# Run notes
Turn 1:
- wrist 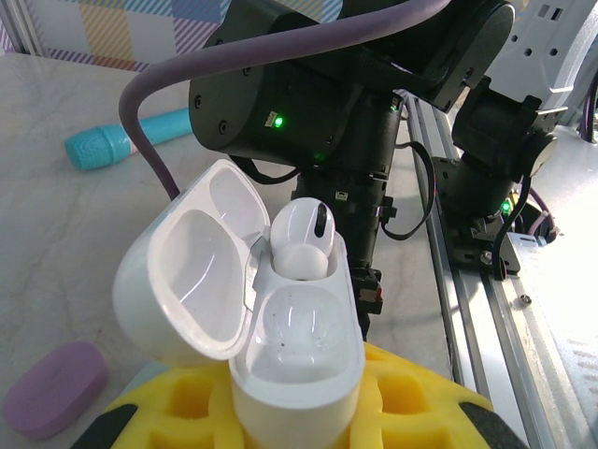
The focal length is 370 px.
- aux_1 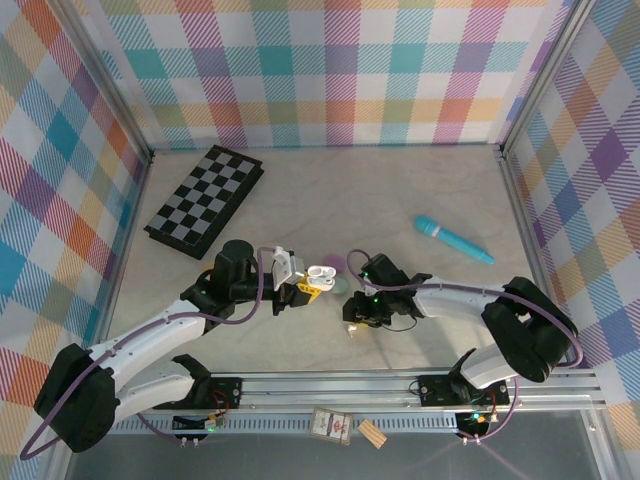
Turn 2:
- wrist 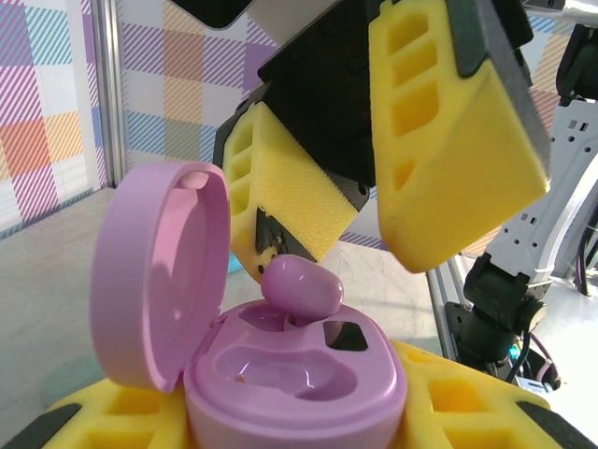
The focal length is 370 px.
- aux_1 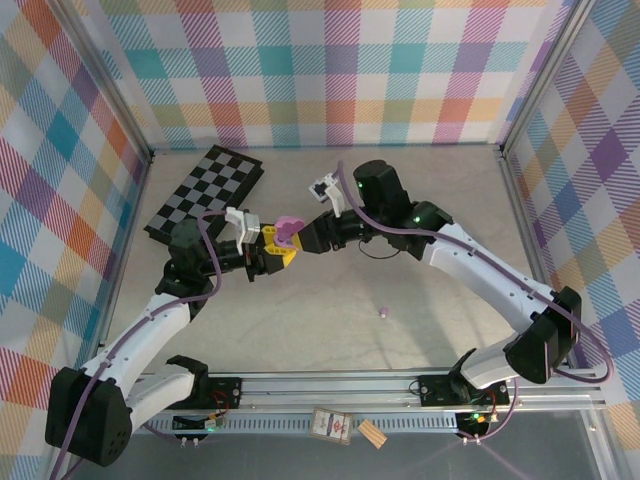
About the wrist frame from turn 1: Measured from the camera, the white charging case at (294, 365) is 0.066 meters away.
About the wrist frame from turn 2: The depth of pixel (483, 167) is 0.067 meters.
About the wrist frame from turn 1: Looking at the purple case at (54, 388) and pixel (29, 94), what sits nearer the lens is the purple case at (54, 388).
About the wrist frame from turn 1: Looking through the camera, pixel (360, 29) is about 0.102 meters away.
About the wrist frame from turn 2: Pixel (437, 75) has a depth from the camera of 0.071 meters.
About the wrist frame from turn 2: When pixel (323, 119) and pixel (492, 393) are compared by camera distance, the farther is pixel (323, 119).
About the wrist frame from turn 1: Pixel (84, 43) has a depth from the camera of 0.701 meters.
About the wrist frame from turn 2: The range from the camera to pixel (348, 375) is 0.062 meters.
